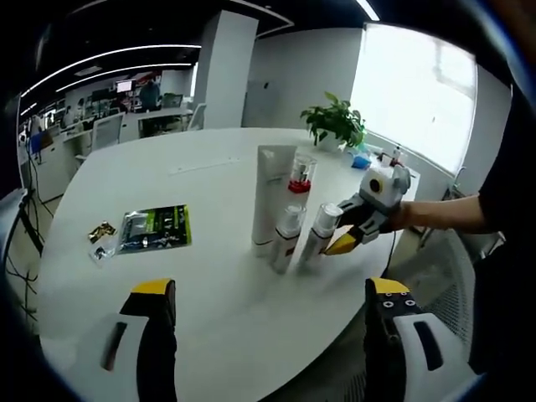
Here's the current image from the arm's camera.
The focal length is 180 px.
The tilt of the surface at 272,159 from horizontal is 84 degrees.
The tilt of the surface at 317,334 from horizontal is 0 degrees.
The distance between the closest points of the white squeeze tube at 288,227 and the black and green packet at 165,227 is 143mm.
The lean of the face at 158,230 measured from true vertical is 89 degrees.
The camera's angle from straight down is 57 degrees.
